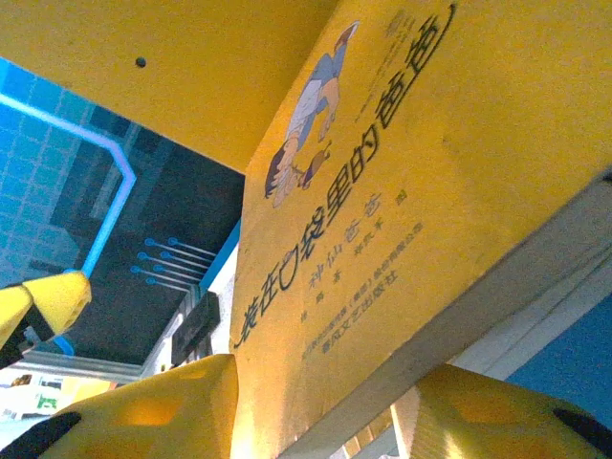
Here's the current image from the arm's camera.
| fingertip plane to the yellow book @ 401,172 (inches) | 0.9 |
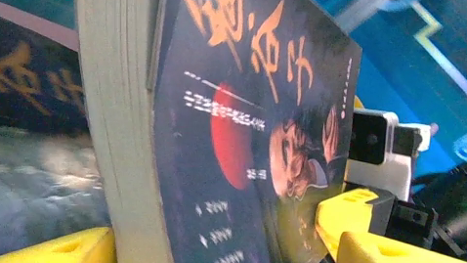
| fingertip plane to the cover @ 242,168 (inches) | 2.0 |
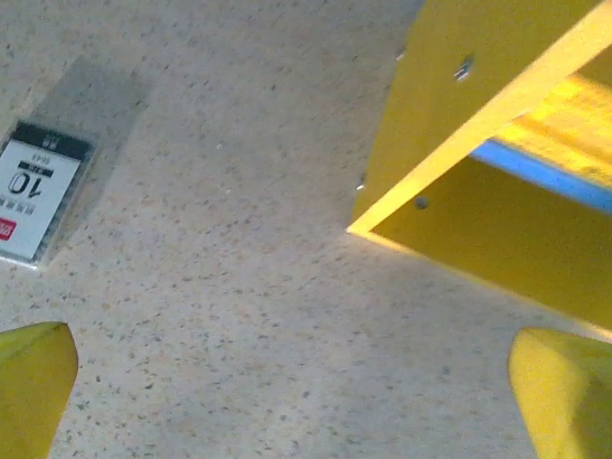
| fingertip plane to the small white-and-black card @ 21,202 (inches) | 6.2 |
